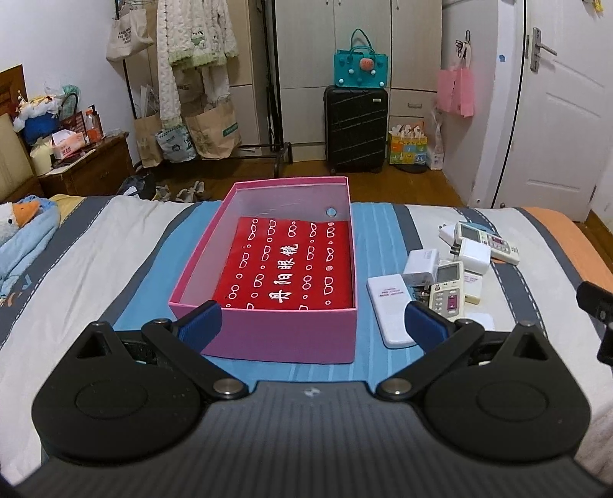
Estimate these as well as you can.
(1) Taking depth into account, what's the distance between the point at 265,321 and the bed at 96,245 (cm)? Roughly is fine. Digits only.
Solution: 55
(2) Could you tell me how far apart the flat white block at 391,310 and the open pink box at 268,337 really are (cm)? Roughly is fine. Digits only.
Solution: 17
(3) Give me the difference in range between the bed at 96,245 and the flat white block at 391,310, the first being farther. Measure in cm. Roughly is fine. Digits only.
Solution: 18
